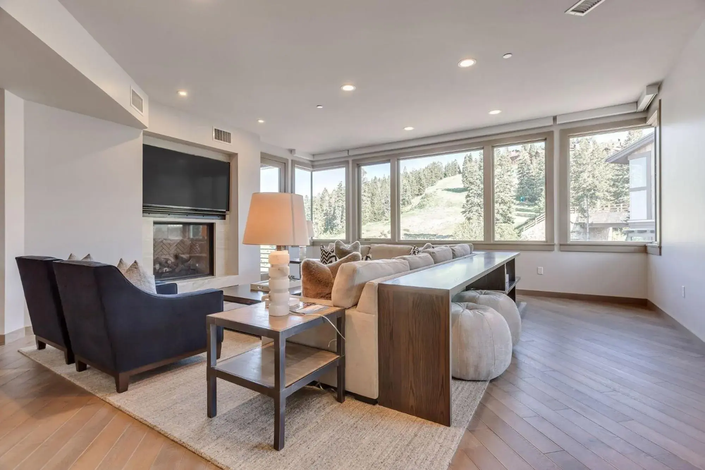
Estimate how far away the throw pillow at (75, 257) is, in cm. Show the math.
Opposite edges: (68, 257), (92, 257)
True span ~ 19.1 cm
Span in pixels = 92 - 68 = 24 px
Focal length ~ 340 px
Distance from the camera = focal length * true span / span in pixels = 340 * 19.1 / 24 = 270.6 cm
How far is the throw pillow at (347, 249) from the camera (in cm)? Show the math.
Opposite edges: (334, 249), (360, 249)
True span ~ 31.9 cm
Span in pixels = 360 - 334 = 26 px
Distance from the camera = focal length * true span / span in pixels = 340 * 31.9 / 26 = 417.2 cm
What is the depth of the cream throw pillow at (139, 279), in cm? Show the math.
Opposite edges: (128, 266), (156, 293)
True span ~ 26.0 cm
Span in pixels = sqrt((156 - 128)**2 + (293 - 266)**2) = 39 px
Distance from the camera = focal length * true span / span in pixels = 340 * 26.0 / 39 = 226.7 cm
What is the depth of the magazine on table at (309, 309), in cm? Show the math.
Opposite edges: (290, 311), (328, 307)
True span ~ 22.3 cm
Span in pixels = sqrt((328 - 290)**2 + (311 - 307)**2) = 38 px
Distance from the camera = focal length * true span / span in pixels = 340 * 22.3 / 38 = 199.5 cm
